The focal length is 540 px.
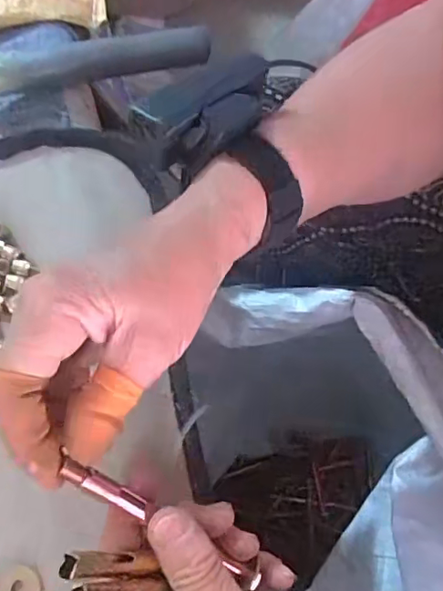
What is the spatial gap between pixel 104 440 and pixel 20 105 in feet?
0.84

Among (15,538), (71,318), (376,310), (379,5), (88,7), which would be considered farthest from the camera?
(379,5)

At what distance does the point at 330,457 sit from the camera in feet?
2.28

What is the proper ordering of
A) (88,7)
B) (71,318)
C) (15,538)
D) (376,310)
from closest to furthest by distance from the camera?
(71,318), (15,538), (376,310), (88,7)

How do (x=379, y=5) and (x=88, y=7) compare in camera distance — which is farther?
(x=379, y=5)

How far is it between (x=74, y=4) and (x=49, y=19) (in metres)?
0.03

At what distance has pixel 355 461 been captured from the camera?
690mm

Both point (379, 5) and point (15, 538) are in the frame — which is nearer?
point (15, 538)

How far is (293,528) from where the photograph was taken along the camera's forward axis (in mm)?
650

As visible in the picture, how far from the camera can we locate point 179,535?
0.21 m

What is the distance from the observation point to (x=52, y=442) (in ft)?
0.66

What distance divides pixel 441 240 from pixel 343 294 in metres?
0.07

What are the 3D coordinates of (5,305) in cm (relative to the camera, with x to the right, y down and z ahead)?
(-12.7, 0.7, 31.0)

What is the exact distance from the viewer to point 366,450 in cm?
69.5

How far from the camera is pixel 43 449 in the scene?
197mm

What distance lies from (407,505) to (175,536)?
0.22 meters

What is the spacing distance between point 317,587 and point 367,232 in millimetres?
333

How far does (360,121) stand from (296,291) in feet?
0.46

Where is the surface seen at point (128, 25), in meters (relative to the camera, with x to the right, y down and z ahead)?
(-0.162, -0.463, 0.959)

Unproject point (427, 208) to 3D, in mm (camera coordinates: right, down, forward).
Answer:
(132, -55, 361)

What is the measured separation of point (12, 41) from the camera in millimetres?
385

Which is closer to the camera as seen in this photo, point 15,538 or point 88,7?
point 15,538

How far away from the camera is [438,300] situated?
1.251 feet
